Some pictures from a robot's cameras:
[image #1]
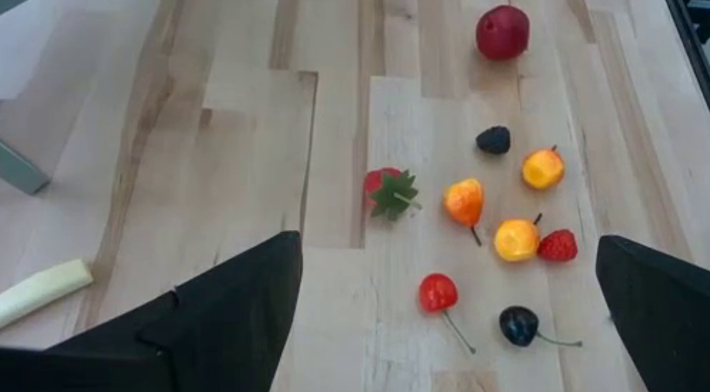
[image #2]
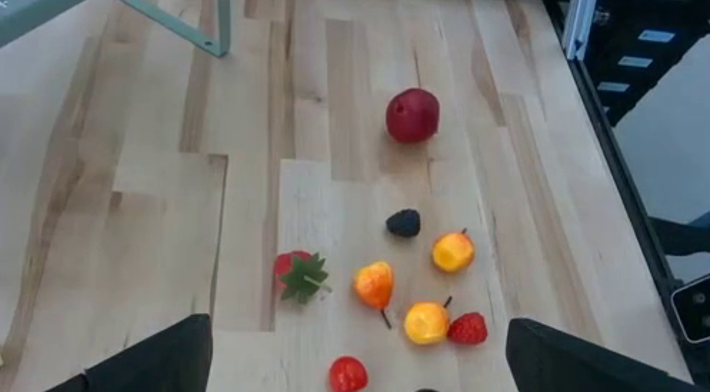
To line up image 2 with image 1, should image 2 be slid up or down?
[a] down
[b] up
b
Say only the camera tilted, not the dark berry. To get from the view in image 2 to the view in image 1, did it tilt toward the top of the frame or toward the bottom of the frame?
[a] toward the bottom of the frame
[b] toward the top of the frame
a
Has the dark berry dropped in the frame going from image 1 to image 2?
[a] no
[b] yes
b
